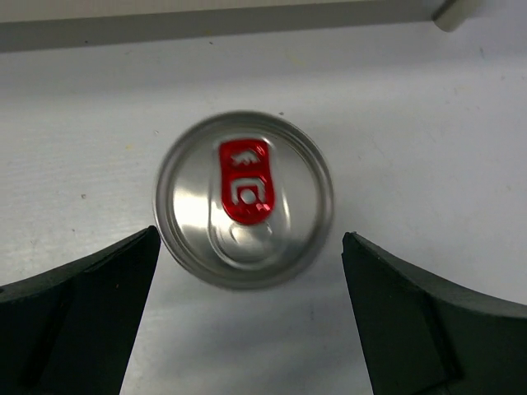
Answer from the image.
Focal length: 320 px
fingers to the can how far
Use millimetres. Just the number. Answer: 62
